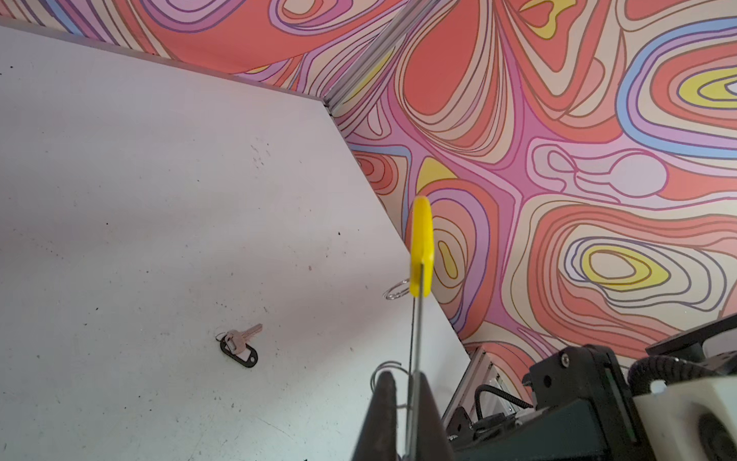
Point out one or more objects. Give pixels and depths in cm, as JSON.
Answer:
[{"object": "black-tagged key", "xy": [239, 347], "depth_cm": 43.4}]

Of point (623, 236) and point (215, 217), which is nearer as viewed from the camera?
point (215, 217)

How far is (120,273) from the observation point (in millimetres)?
390

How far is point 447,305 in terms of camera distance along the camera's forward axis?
889 millimetres

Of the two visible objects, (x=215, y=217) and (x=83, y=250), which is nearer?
(x=83, y=250)

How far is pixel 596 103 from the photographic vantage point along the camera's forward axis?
63.3 centimetres

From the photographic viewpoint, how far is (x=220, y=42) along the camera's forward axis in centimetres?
63.7

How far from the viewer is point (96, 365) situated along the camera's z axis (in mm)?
343

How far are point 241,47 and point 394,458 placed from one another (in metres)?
0.75

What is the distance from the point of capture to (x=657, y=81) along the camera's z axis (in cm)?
57.5

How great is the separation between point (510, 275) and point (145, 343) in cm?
69.0

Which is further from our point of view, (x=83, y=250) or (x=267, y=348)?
(x=267, y=348)

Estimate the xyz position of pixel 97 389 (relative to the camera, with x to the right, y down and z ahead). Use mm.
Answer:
(-233, 127, 336)

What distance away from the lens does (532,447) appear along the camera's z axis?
149 millimetres

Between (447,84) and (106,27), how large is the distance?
2.106 feet

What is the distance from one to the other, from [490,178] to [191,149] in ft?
1.97

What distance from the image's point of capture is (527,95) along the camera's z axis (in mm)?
699

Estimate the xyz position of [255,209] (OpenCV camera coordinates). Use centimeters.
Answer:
(-17.5, -3.5, 56.1)
